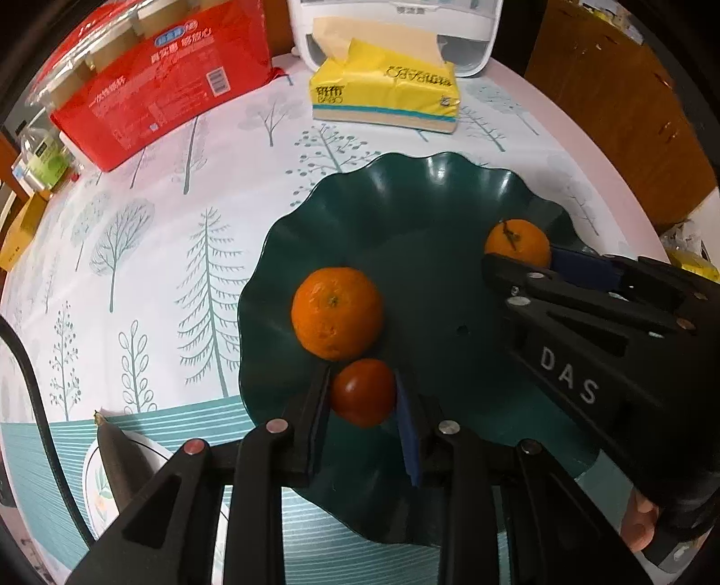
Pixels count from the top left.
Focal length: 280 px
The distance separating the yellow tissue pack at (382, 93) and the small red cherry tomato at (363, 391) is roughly 228 millimeters.
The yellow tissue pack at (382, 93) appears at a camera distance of 184 millimeters.
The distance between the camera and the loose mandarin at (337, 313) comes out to 119 millimeters.
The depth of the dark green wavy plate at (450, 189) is 169 millimeters.
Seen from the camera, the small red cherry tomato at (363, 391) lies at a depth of 107 millimeters.
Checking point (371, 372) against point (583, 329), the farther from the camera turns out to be point (371, 372).
